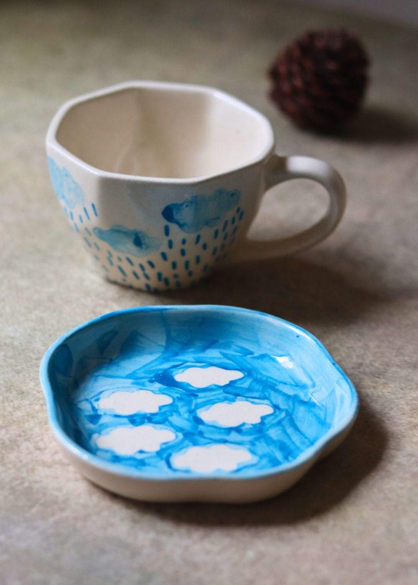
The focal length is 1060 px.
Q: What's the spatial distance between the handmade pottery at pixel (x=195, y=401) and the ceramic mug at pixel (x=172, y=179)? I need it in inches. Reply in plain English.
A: Just about 3.7 inches.
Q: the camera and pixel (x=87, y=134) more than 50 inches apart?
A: no
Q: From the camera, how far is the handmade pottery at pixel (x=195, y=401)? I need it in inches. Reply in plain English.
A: The handmade pottery at pixel (x=195, y=401) sits about 16.8 inches away.
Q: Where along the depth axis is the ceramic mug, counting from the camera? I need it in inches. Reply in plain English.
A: 17.7 inches or so.
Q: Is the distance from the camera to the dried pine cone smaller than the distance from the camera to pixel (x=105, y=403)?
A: no
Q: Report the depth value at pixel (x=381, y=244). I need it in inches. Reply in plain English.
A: I'd estimate 21.8 inches.
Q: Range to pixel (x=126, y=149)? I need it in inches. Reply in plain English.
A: I'd say 21.5 inches.
